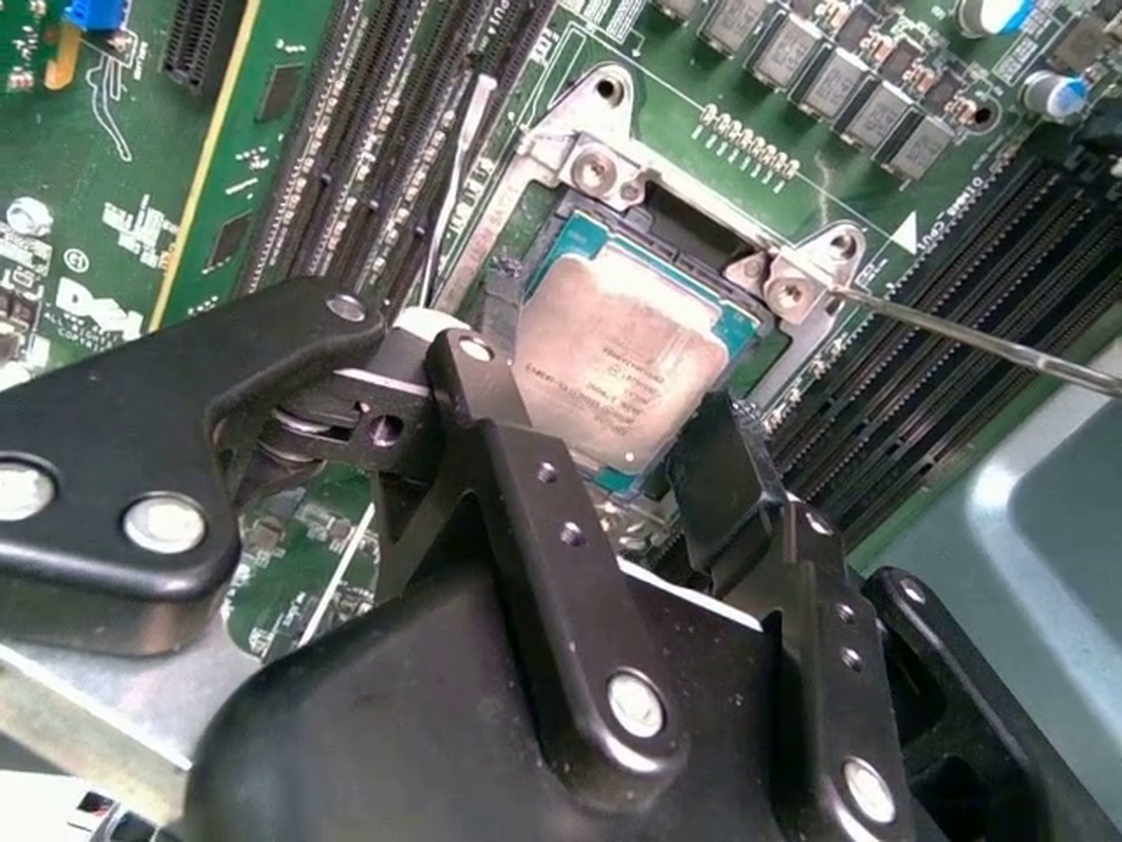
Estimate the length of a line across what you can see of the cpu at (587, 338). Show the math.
Actual span ≈ 4.4 cm
Edges: (525, 300), (697, 406)
Apparent span = sqrt((697 - 525)^2 + (406 - 300)^2) = 202 px
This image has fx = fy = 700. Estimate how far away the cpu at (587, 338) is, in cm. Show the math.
Distance = focal length * actual span / apparent span = 700 * 4.4 / 202 = 15.2 cm
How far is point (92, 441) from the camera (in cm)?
6.1
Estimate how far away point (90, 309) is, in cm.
15.7
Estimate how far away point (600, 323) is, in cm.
14.3
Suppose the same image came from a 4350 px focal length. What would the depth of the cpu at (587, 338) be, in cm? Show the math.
Distance = focal length * actual span / apparent span = 4350 * 4.4 / 202 = 94.8 cm
